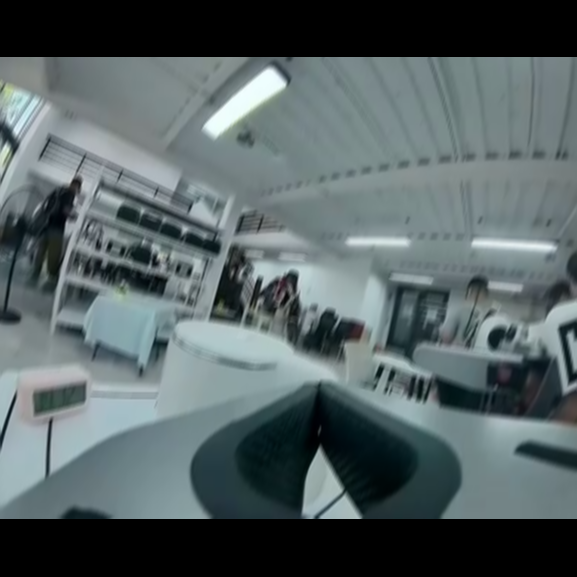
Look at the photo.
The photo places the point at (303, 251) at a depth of 5.41 meters.
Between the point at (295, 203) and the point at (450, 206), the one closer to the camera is the point at (450, 206).
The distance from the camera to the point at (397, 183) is 2.29 meters.
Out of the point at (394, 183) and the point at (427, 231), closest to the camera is the point at (394, 183).
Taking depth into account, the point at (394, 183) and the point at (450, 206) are 1.07 meters apart.
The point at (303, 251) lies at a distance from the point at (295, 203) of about 1.55 meters.
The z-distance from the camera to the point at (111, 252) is 2.44 meters.
